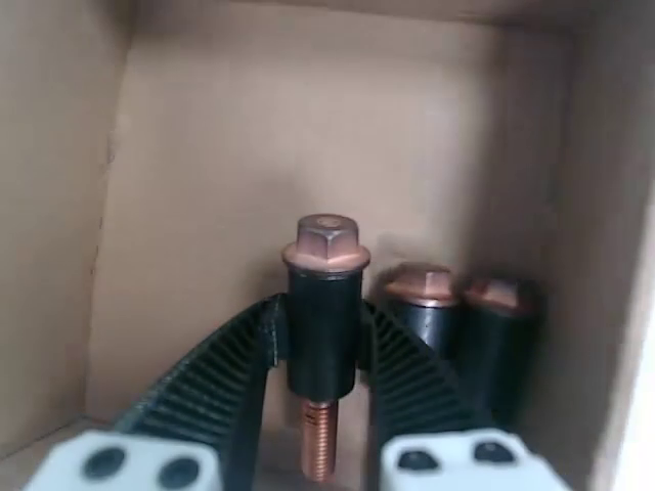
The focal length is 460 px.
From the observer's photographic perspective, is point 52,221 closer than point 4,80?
No

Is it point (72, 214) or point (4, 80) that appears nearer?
point (4, 80)

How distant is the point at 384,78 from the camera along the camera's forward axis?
0.486 ft

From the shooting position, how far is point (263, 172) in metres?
0.16

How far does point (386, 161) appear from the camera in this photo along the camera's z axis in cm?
15.1

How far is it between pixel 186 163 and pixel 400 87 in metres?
0.08

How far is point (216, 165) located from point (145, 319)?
0.06 meters

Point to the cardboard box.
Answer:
(205, 153)

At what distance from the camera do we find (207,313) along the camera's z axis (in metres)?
0.16

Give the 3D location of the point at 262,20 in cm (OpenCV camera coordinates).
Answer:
(-2.5, -7.4, 15.2)

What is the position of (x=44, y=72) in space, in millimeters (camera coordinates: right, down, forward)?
(-84, -50, 132)

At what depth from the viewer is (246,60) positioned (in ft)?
0.51

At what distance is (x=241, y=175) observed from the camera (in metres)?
0.16

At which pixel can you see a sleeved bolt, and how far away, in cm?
(325,247), 11.6 cm

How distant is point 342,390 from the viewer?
13.0cm

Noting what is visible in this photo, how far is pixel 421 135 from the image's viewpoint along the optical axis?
0.486 ft

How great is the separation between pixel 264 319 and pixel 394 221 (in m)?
0.06

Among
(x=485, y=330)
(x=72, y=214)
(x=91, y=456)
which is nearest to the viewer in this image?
(x=91, y=456)
